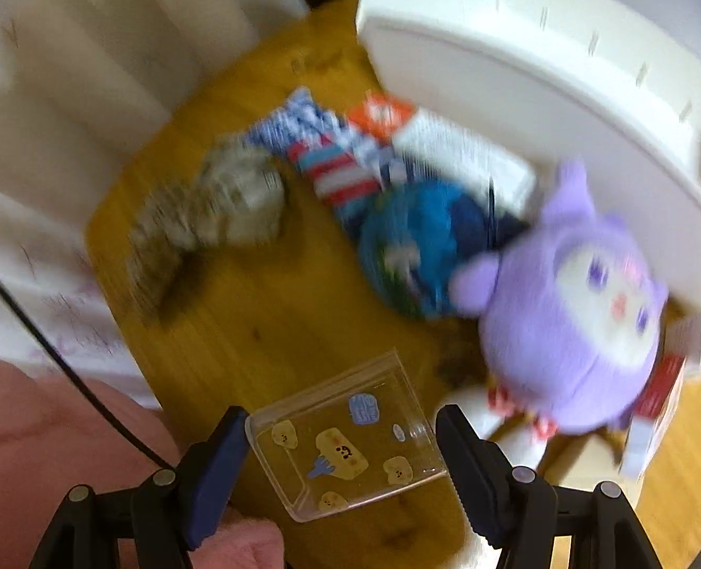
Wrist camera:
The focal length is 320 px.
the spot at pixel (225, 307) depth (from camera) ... 21.0 centimeters
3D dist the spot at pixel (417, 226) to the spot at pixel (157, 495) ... 15.1 centimeters
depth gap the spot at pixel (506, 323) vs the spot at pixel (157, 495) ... 6.1 centimeters
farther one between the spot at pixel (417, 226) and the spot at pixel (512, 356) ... the spot at pixel (417, 226)
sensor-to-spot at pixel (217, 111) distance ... 27.8 centimeters
